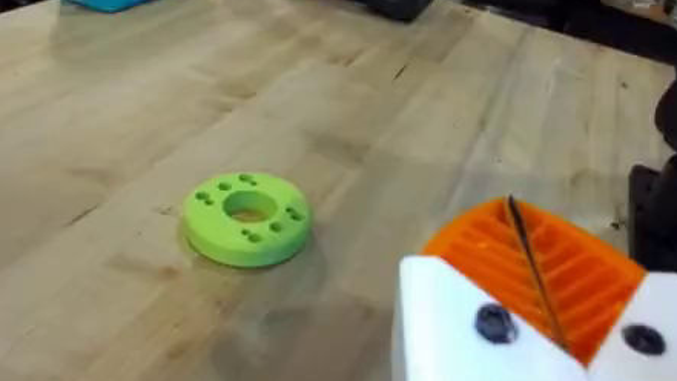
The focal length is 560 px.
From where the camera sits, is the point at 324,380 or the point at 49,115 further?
the point at 49,115

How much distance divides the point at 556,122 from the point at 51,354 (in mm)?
550

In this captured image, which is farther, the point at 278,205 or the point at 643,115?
the point at 643,115

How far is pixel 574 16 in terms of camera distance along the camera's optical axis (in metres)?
1.503

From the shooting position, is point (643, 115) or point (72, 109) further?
point (643, 115)

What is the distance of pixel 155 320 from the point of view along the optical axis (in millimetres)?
344

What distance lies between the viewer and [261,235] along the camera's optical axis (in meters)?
0.387

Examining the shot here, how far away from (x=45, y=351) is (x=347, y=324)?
0.563ft

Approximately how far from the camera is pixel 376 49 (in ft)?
2.418

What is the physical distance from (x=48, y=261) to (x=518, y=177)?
1.304ft

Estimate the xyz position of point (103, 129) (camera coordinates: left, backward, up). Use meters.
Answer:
(0.203, -0.500, 0.053)

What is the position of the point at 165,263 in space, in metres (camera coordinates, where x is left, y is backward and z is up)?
(0.115, -0.382, -0.049)

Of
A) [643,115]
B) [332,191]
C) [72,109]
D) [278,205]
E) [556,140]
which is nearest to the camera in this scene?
[278,205]

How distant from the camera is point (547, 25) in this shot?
1.487 meters

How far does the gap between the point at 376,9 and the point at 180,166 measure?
0.501m

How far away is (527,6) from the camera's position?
148.2 centimetres

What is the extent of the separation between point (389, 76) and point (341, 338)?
0.404 m

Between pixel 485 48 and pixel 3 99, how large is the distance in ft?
1.968

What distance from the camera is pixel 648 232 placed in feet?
1.504

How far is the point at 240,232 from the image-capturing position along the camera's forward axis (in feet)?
1.266

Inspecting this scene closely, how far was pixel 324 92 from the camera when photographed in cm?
61.3

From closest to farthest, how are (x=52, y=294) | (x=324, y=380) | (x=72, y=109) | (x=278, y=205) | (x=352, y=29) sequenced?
(x=324, y=380) → (x=52, y=294) → (x=278, y=205) → (x=72, y=109) → (x=352, y=29)

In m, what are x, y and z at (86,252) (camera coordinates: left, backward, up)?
(0.165, -0.381, -0.041)
